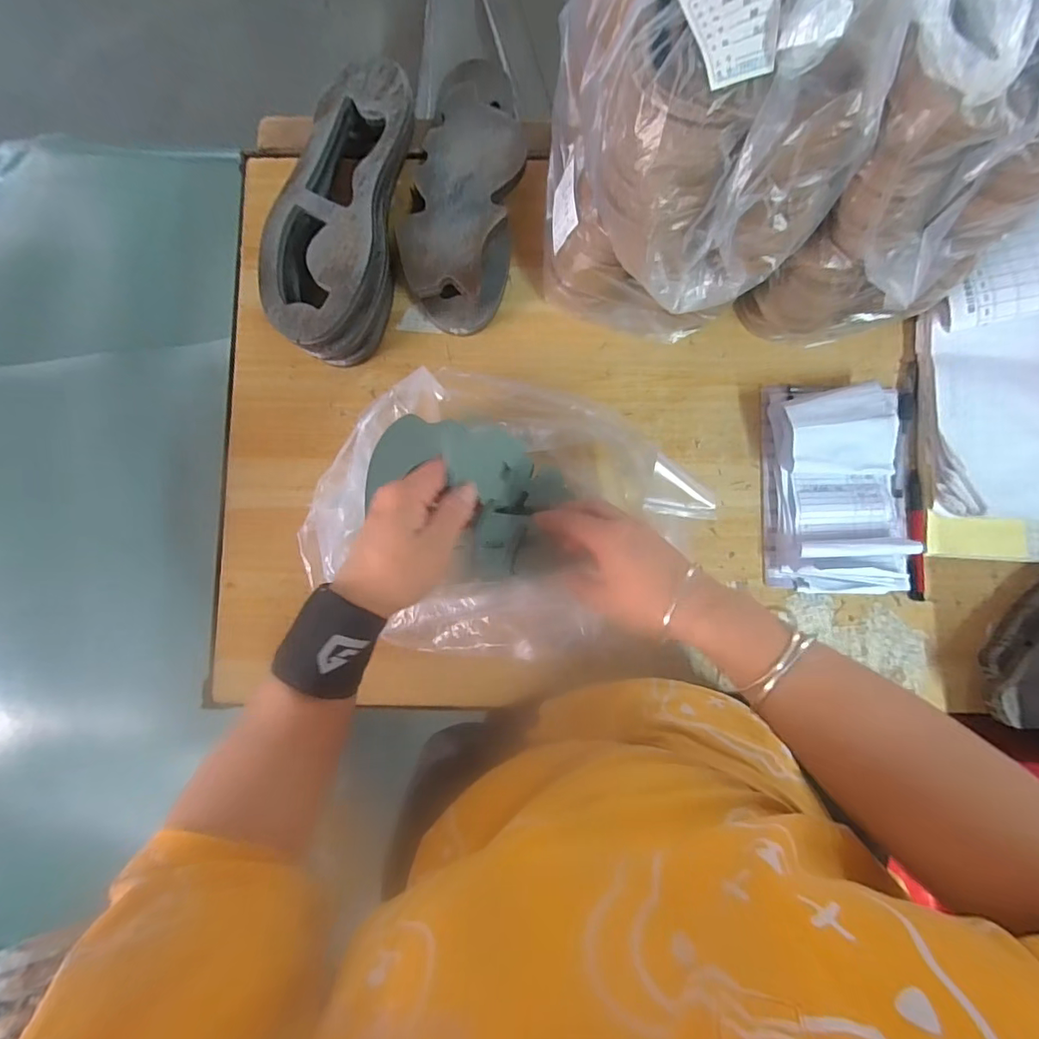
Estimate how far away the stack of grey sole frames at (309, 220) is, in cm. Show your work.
Edge pixels: (371, 60), (335, 366)
True size ≈ 31.6 cm
Size in pixels = √((371 - 335)² + (366 - 60)²) = 308 px
Focal length ≈ 500 px
Distance from the camera = focal length · true size / size in pixels = 500 · 31.6 / 308 = 51.3 cm
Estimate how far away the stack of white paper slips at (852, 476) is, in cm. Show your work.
Edge pixels: (841, 387), (841, 594)
True size ≈ 21.0 cm
Size in pixels = 594 - 387 = 207 px
Distance from the camera = focal length · true size / size in pixels = 500 · 21.0 / 207 = 50.7 cm
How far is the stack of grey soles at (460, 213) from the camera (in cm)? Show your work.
Edge pixels: (482, 59), (439, 330)
True size ≈ 29.0 cm
Size in pixels = √((482 - 439)² + (330 - 59)²) = 274 px
Distance from the camera = focal length · true size / size in pixels = 500 · 29.0 / 274 = 52.9 cm
